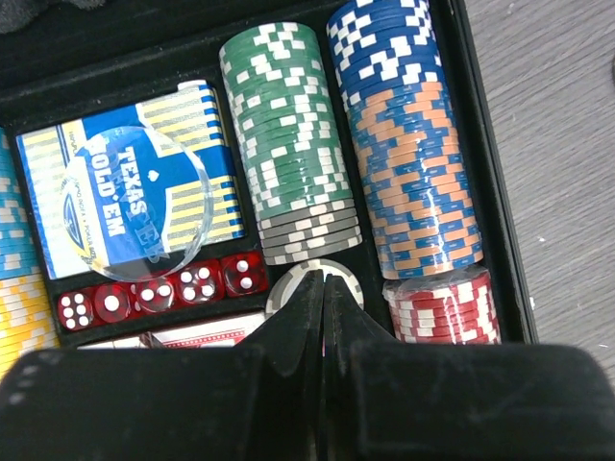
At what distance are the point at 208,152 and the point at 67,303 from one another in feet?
0.30

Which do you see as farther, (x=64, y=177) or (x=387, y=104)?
(x=64, y=177)

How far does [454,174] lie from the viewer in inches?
5.70

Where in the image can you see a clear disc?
[138, 197]

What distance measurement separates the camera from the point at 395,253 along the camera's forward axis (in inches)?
5.90

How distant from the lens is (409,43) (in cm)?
14.1

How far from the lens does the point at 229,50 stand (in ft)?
0.50

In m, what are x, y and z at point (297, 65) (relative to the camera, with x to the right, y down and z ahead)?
(-0.003, -0.059, 0.149)

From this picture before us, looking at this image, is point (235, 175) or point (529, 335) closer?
point (529, 335)

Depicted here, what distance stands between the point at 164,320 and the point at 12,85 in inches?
4.47

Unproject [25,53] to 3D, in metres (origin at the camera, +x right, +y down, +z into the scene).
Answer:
(-0.111, -0.070, 0.169)

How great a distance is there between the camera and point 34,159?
0.611 ft

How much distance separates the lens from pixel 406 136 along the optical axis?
0.466ft

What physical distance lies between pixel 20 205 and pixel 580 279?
0.828ft

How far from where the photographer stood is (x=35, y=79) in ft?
0.56

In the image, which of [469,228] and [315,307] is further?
[469,228]

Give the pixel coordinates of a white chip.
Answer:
(292, 284)

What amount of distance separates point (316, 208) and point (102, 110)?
0.348ft

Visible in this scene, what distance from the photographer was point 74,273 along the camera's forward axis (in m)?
0.19
